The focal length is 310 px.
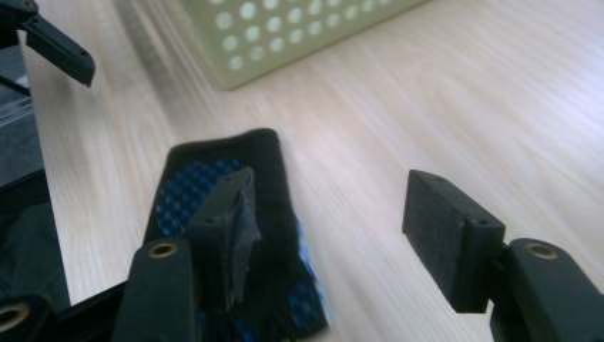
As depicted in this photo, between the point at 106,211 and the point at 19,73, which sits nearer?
the point at 106,211

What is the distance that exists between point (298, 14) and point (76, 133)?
6.61 inches

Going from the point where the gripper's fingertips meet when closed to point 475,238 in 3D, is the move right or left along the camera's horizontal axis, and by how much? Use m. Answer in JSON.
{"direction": "right", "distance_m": 0.030}

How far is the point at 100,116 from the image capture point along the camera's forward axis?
0.214 m

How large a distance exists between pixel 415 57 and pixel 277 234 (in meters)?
0.164

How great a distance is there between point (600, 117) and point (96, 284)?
0.306 metres

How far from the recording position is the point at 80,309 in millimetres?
62

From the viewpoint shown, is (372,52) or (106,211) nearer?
(106,211)

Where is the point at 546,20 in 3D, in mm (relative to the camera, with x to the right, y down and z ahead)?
(186, -114, 233)

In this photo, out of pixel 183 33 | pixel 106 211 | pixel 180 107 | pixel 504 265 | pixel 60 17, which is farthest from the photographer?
pixel 60 17

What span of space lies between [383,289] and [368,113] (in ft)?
0.357

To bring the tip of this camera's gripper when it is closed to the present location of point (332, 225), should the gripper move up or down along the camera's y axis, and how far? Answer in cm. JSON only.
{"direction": "down", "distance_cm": 2.3}

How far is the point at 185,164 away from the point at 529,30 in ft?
0.860

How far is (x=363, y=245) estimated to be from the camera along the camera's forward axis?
6.33 inches

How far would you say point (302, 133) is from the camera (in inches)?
7.77

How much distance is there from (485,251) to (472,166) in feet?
0.412

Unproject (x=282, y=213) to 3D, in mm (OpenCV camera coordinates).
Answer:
(-9, 21, 155)

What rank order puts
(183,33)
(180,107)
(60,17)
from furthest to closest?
(60,17) > (183,33) > (180,107)

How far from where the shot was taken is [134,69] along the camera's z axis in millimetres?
235

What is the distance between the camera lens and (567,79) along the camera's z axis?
0.206 metres

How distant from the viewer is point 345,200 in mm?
174

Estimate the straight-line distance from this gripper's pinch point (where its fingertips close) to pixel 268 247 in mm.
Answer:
51

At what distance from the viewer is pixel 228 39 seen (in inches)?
7.20

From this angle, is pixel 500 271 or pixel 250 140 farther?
pixel 250 140

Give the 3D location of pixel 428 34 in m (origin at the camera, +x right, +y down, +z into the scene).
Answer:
(0.096, -0.103, 0.234)

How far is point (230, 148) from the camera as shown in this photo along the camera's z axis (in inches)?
7.06

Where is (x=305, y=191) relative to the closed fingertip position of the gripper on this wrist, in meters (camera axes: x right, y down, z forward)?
(-0.006, 0.005, 0.065)
